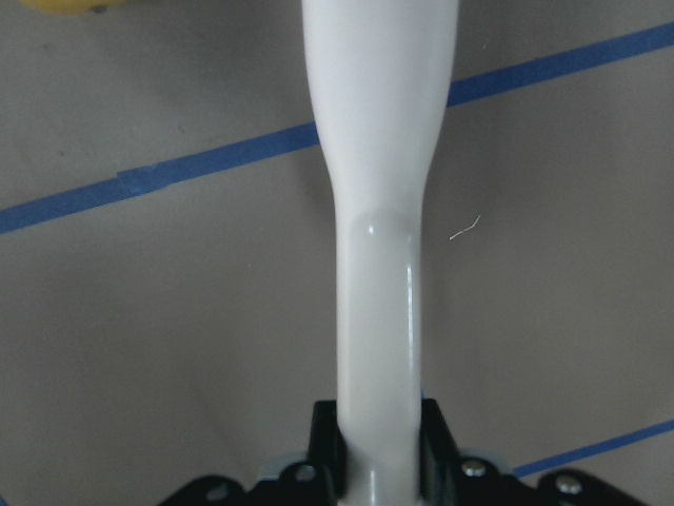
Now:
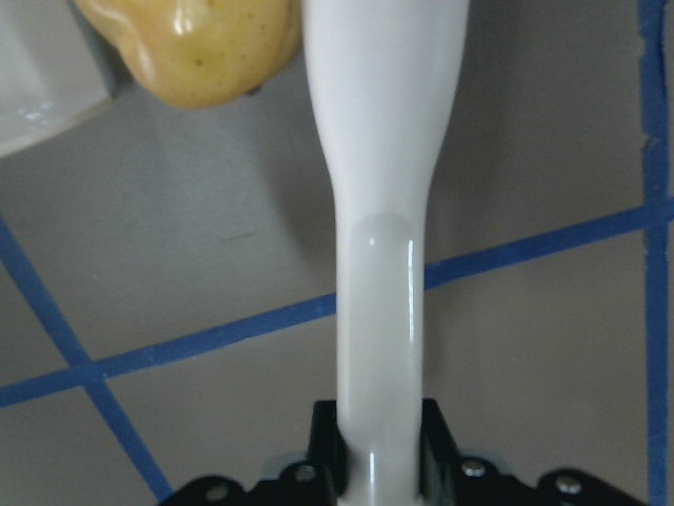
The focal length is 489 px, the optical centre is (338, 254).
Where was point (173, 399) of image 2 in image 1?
out of view
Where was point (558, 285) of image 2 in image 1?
[276, 190]
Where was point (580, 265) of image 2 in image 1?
[292, 170]
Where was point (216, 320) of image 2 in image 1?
out of view
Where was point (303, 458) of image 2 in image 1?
on the gripper
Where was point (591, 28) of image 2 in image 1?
out of view
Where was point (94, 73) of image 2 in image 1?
out of view
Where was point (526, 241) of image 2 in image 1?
[235, 146]
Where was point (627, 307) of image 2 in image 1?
hidden
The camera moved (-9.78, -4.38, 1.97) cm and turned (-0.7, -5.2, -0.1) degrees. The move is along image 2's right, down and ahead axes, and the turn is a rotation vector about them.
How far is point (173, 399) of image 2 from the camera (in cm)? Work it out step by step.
In image 1: out of view, so can't triangulate
Depth by eye ≈ 21.2 cm
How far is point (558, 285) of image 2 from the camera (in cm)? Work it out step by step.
In image 1: (276, 190)
Lens distortion: small
Corrected for the turn = (276, 190) rotated by (0.7, 5.2, 0.1) degrees = (321, 184)
Parallax in x = 321 - 558 = -237 px
Pixels from centre = 321 - 338 = -17 px
Depth = (focal length * move right - pixels from centre * move ahead) / parallax = (489 * (-9.78) - (-17) * 1.97) / (-237) = (-4782.42 - (-33.49)) / (-237) = -4748.93 / (-237) = 20.0 cm
